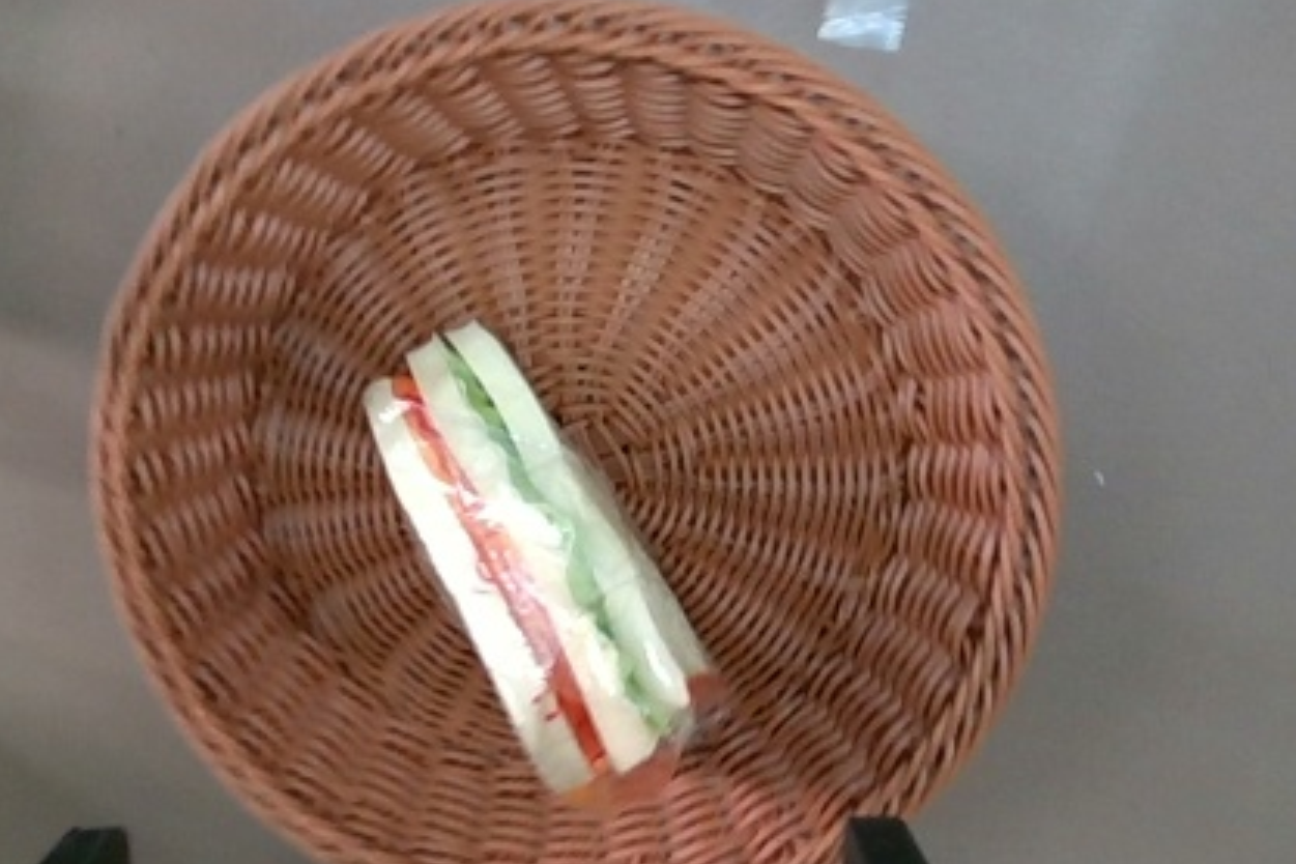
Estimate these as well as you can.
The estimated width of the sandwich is 5.1 centimetres.
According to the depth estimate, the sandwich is 33.1 centimetres from the camera.
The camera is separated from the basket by 34.7 centimetres.
